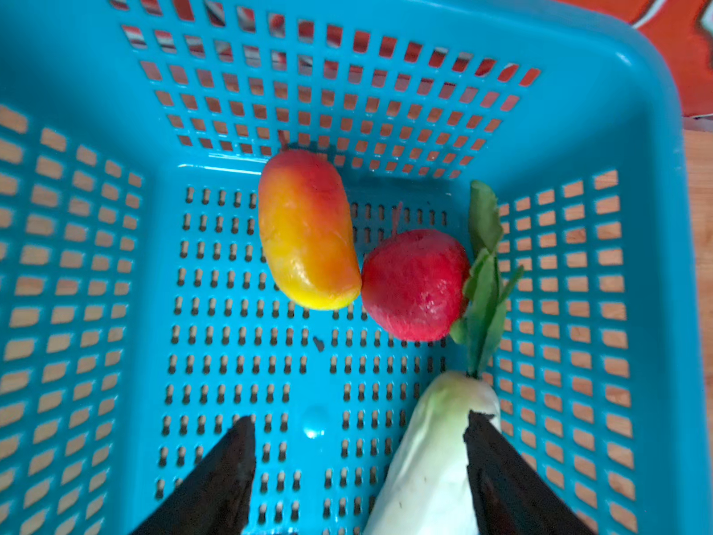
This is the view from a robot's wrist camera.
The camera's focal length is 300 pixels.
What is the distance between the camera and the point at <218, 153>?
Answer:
Approximately 17.4 cm.
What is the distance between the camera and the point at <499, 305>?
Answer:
Approximately 14.6 cm.
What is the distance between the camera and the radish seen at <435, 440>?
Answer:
Approximately 14.7 cm.
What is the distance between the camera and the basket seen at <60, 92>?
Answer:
Approximately 11.5 cm.
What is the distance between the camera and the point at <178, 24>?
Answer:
Approximately 10.8 cm.
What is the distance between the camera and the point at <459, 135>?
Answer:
Approximately 15.7 cm.
